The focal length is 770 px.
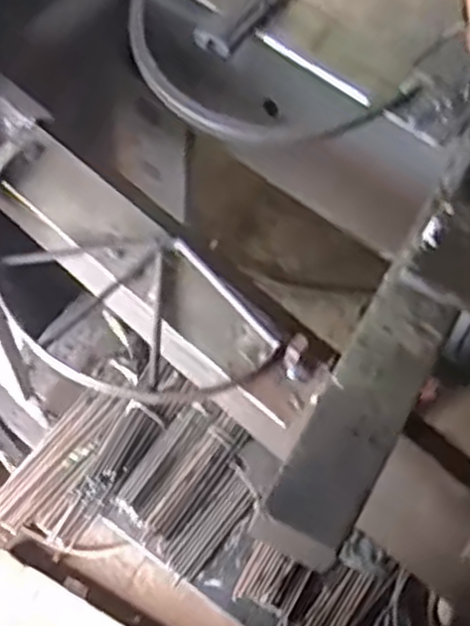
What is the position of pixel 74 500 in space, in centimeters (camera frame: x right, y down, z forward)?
(-20.9, 24.3, 96.6)

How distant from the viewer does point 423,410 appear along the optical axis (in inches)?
58.07

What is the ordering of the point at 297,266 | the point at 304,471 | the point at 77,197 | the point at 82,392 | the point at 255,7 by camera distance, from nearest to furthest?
the point at 304,471, the point at 77,197, the point at 255,7, the point at 82,392, the point at 297,266

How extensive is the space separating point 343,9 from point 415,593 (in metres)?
1.55

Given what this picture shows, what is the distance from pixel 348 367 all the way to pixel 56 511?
0.63 meters

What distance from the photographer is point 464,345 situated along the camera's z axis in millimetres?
1337

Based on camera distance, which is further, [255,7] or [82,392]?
[82,392]

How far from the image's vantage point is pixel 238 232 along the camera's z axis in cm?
171.1

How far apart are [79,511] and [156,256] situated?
1.785 ft

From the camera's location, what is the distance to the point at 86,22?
69.7cm

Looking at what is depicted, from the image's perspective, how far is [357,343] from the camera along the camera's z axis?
452 mm

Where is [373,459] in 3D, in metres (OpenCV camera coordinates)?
(0.074, 0.080, 0.415)

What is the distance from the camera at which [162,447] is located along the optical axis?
3.316ft

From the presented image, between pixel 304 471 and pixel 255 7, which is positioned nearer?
pixel 304 471

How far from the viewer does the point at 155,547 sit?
3.135 feet

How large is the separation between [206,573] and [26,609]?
19.94 inches

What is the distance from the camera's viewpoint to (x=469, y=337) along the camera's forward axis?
4.330ft

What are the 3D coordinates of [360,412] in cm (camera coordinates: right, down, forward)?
(6.9, 5.7, 43.1)

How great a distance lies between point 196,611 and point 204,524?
15.29 inches

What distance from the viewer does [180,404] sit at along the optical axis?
1.04 m

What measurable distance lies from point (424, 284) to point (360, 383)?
0.07 meters

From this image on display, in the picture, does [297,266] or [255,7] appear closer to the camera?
[255,7]

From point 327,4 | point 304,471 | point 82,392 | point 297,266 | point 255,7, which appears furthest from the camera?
point 327,4
